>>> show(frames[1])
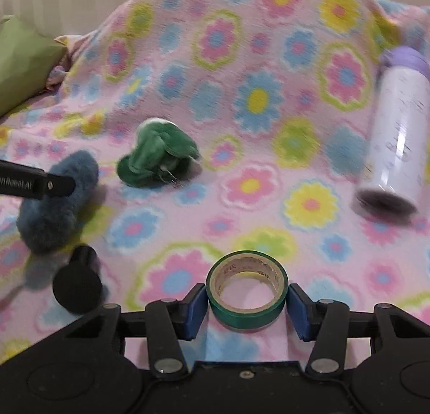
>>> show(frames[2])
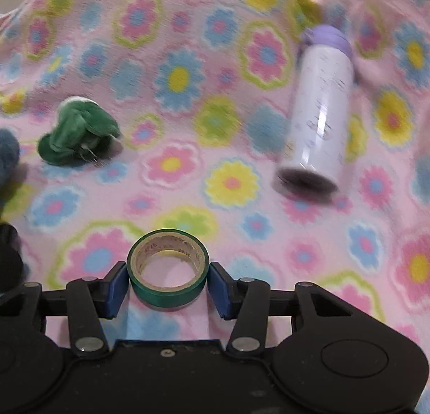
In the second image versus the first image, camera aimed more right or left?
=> right
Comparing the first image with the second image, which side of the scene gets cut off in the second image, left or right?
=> left
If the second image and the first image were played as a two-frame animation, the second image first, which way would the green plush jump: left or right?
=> right
